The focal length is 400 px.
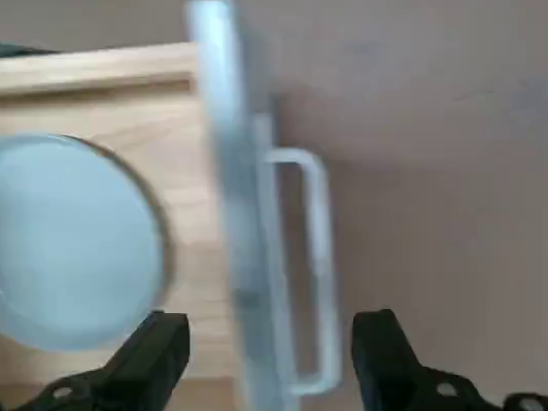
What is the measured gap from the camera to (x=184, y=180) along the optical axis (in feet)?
1.048

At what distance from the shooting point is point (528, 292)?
0.498 metres

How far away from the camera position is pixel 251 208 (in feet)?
0.645

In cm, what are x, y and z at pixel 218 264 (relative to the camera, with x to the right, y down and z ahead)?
(-4.6, 4.9, 34.2)

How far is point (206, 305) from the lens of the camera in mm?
354

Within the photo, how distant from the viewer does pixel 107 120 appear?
30.7 centimetres

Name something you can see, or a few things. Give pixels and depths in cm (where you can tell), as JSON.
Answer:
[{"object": "pale round plate", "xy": [65, 241], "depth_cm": 32.7}, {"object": "pale handle", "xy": [319, 272]}]

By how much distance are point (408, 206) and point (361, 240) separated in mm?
73

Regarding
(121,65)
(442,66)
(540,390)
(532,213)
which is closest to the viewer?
(121,65)

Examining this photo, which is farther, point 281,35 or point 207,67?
point 281,35

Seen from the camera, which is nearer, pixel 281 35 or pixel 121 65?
pixel 121 65

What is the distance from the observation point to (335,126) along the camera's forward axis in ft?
1.530

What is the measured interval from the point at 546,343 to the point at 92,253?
0.565 meters

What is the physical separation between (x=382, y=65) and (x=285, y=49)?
11.2 cm

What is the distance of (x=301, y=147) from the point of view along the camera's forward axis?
478 millimetres

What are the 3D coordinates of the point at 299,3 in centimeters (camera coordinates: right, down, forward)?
(2.8, -22.5, 43.4)

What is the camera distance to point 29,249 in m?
0.332

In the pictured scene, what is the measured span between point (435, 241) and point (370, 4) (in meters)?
0.292
